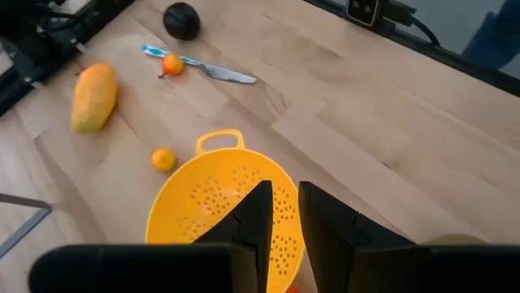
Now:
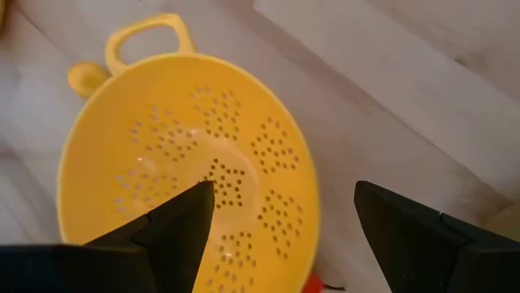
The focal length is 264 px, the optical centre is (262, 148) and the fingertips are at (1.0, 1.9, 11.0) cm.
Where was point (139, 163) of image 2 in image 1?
[191, 212]
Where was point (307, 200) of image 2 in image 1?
[299, 236]
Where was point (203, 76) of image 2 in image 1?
[245, 161]
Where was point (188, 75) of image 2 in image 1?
[237, 160]
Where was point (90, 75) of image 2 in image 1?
[164, 156]
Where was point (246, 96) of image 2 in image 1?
[267, 174]
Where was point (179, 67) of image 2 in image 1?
[233, 155]
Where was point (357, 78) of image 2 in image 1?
[330, 170]
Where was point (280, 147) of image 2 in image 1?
[284, 206]
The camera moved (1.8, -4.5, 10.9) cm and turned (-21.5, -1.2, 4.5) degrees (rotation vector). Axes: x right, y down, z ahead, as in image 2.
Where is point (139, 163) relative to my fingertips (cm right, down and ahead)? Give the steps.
Match in image 1: (191, 212)
Lens distortion: small
Corrected for the turn = (191, 212) rotated by (21.5, 1.2, -4.5) degrees = (200, 117)
Disparity in x = 200 − 139 = 61 px
Pixels from centre = 200 − 262 = -62 px
Depth = (focal length × move right − pixels from centre × move ahead) ÷ disparity = (264 × 1.8 − (-62) × 10.9) ÷ 61 = (475.2 − (-675.8)) ÷ 61 = 1151 ÷ 61 = 18.9 cm
Right of the camera = (x − centre x) × depth ÷ focal length = (139 − 262) × 18.9 ÷ 264 = -8.8 cm
Down from the camera = (y − centre y) × depth ÷ focal length = (163 − 148) × 18.9 ÷ 264 = 1.1 cm
From the fingertips = (right, down, depth) − fingertips = (-8.8, 1.1, 18.9) − (1.0, 1.9, 11.0) = (-9.8, -0.8, 7.9) cm
Between the fingers? no
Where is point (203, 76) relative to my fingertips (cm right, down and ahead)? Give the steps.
Match in image 1: (245, 161)
Lens distortion: small
Corrected for the turn = (245, 161) rotated by (21.5, 1.2, -4.5) degrees = (247, 60)
Disparity in x = 247 − 203 = 44 px
Pixels from centre = 247 − 262 = -15 px
Depth = (focal length × move right − pixels from centre × move ahead) ÷ disparity = (264 × 1.8 − (-15) × 10.9) ÷ 44 = (475.2 − (-163.5)) ÷ 44 = 638.7 ÷ 44 = 14.5 cm
Right of the camera = (x − centre x) × depth ÷ focal length = (203 − 262) × 14.5 ÷ 264 = -3.2 cm
Down from the camera = (y − centre y) × depth ÷ focal length = (76 − 148) × 14.5 ÷ 264 = -4.0 cm
From the fingertips = (right, down, depth) − fingertips = (-3.2, -4.0, 14.5) − (1.0, 1.9, 11.0) = (-4.2, -5.9, 3.5) cm
Between the fingers? no
